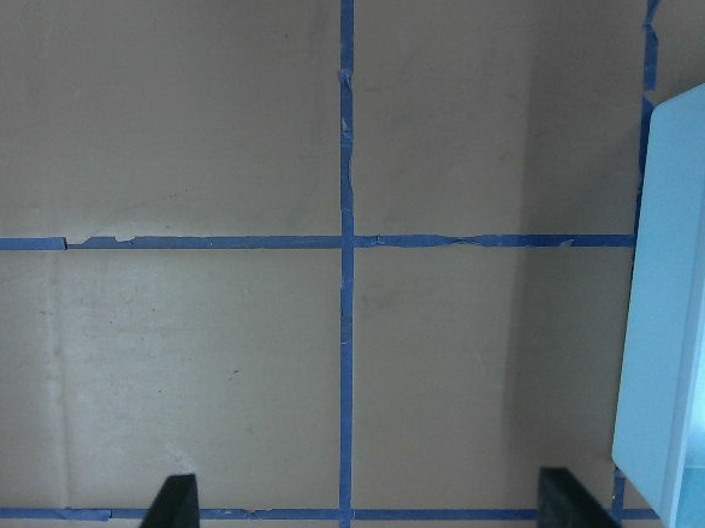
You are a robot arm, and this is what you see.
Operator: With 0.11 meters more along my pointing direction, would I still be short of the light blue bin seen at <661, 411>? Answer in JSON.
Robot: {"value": true}
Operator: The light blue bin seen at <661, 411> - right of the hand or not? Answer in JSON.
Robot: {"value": true}
